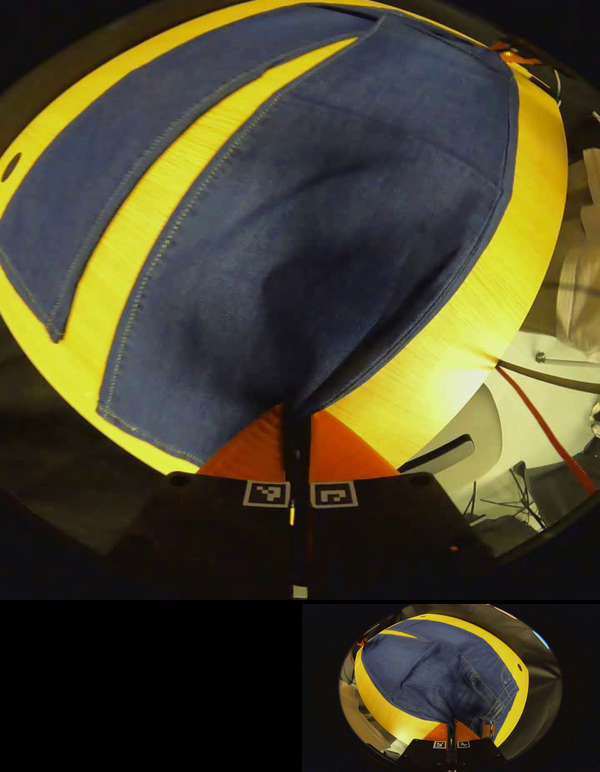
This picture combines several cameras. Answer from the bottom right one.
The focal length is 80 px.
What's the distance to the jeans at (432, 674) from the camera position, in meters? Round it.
~0.19m
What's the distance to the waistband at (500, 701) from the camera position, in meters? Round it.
~0.20m
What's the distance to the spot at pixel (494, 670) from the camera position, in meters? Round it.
~0.22m
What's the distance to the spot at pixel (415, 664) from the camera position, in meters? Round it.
~0.18m
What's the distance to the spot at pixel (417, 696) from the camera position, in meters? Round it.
~0.17m
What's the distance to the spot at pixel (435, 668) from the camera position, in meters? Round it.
~0.19m
